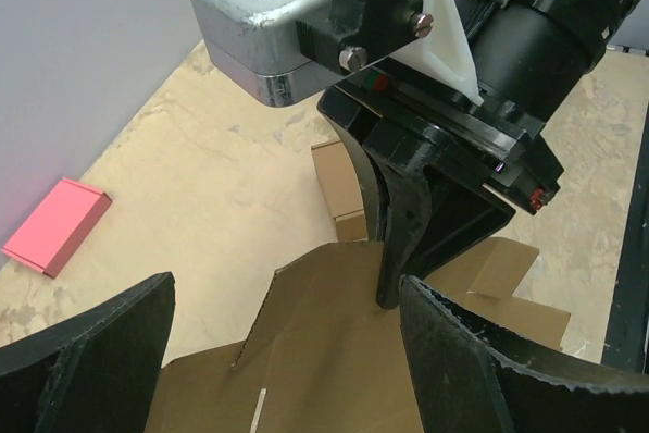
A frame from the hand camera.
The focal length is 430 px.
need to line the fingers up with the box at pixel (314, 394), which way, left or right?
right
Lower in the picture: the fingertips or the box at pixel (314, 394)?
the box at pixel (314, 394)
